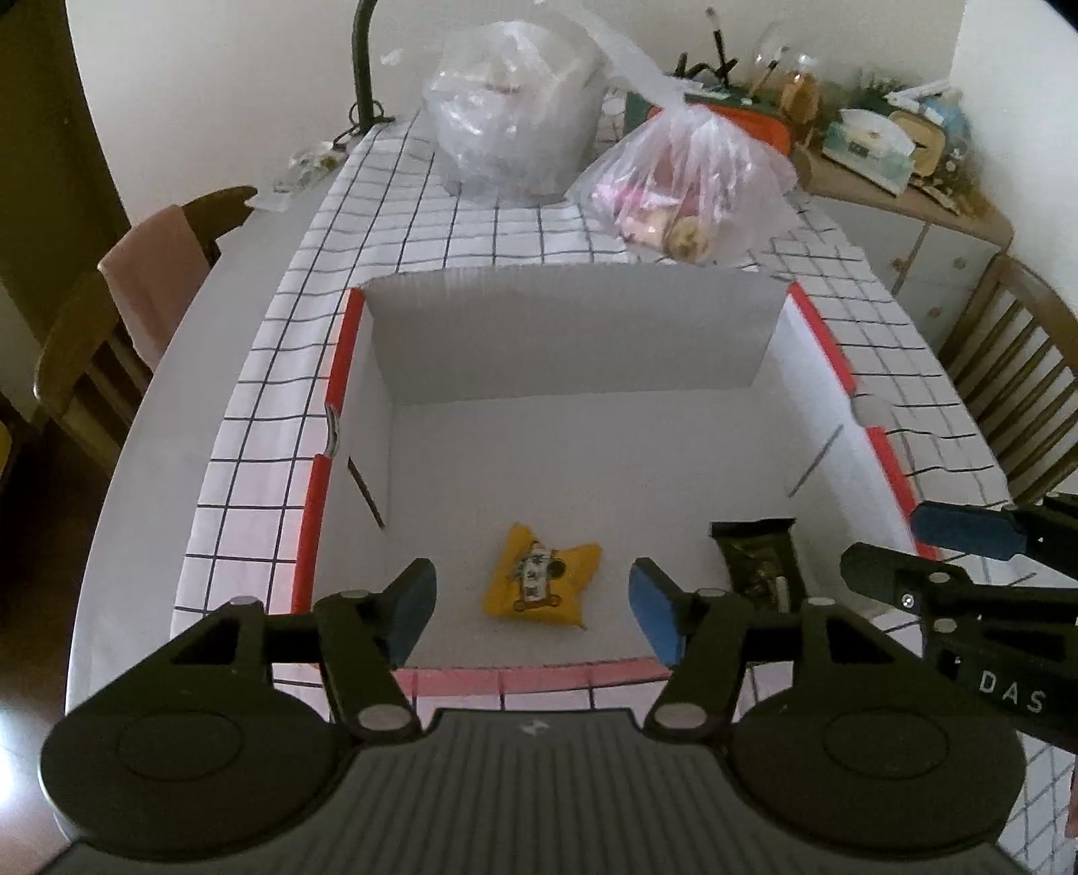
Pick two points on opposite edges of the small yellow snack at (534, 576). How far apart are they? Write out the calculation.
Actual size ≈ 4.9 cm
Edges: (496, 567), (583, 589)
Size in pixels = √((583 − 496)² + (589 − 567)²) = 90 px
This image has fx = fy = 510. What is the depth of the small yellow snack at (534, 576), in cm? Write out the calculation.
Depth = focal length × actual size / size in pixels = 510 × 4.9 / 90 = 27.8 cm
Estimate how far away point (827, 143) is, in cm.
65.0
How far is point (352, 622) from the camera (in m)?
0.08
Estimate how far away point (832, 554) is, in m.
0.26
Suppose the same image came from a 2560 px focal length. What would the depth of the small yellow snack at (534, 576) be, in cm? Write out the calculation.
Depth = focal length × actual size / size in pixels = 2560 × 4.9 / 90 = 139.4 cm
